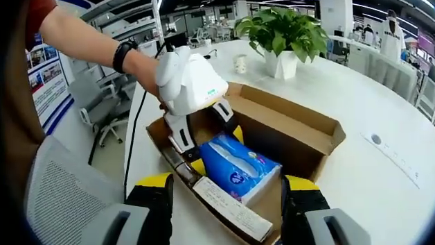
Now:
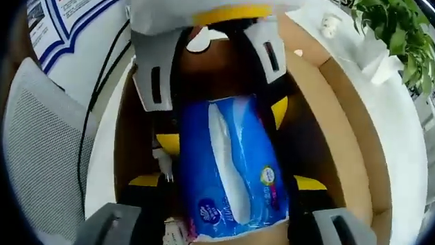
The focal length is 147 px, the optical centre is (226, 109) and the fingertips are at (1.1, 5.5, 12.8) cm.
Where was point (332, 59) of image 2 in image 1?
[246, 86]
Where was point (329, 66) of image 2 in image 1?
[246, 91]
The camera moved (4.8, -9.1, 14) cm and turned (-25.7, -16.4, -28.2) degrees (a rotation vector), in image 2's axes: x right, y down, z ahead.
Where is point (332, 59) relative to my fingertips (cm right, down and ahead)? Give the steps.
In image 1: (246, 86)
Lens distortion: too large to triangulate
Depth ≈ 19.8 cm
Right of the camera ≈ 18.8 cm
Down from the camera ≈ -8.8 cm
From the fingertips = (right, down, depth) - fingertips = (18.8, -8.8, 19.8) - (1.1, 5.5, 12.8) = (17.7, -14.3, 7.0) cm
Would the fingertips close on that exact spot? no
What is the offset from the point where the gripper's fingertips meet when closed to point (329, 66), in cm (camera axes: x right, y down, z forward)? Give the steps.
In image 1: (246, 91)
Lens distortion: too large to triangulate
Depth ≈ 20.6 cm
Right of the camera ≈ 18.3 cm
Down from the camera ≈ -7.5 cm
From the fingertips = (right, down, depth) - fingertips = (18.3, -7.5, 20.6) - (1.1, 5.5, 12.8) = (17.2, -13.0, 7.8) cm
Would the fingertips close on that exact spot? no
